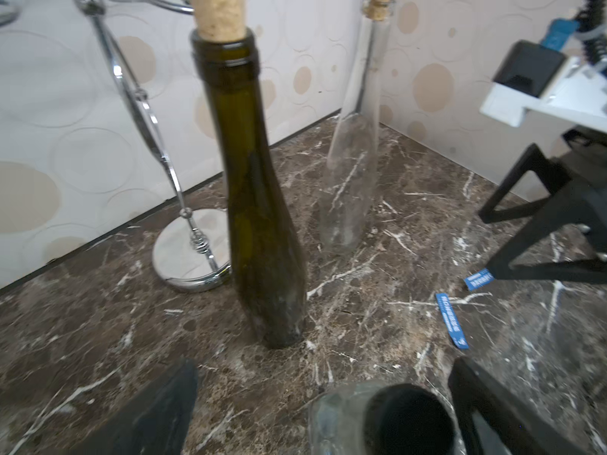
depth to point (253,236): 18.8 cm.
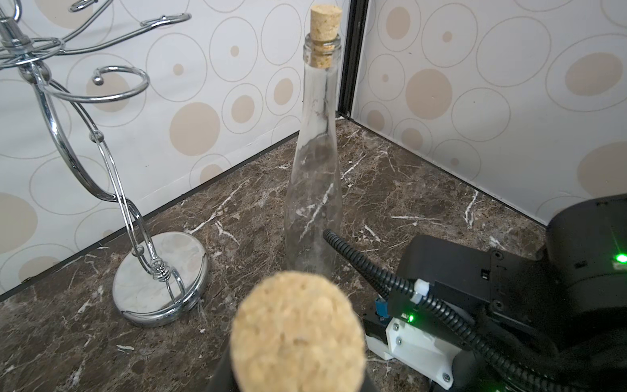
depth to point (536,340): 16.6 cm.
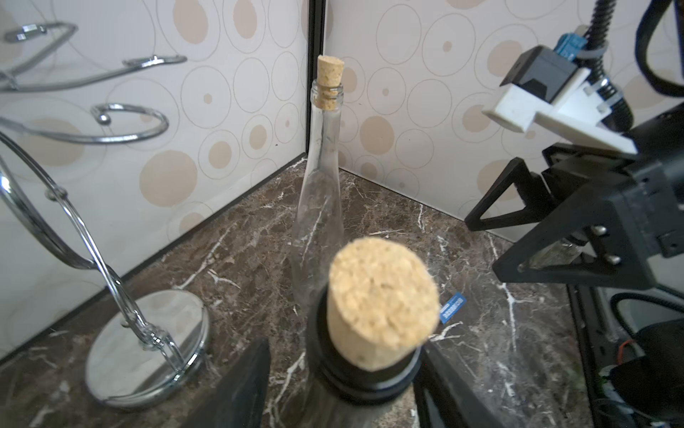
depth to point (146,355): 31.2 cm.
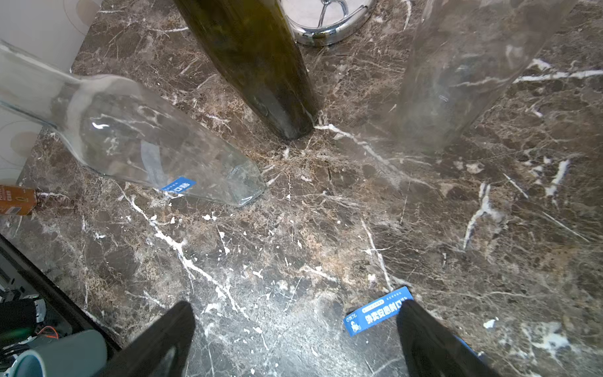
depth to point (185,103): 37.9 cm.
